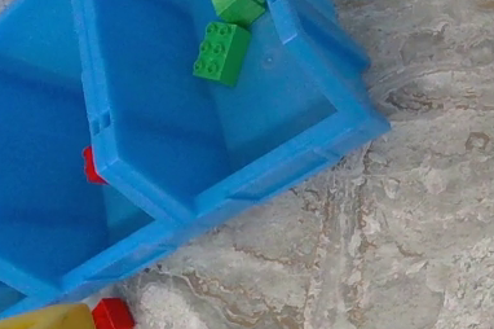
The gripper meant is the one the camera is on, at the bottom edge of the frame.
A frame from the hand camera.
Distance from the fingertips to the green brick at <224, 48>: 34 centimeters.
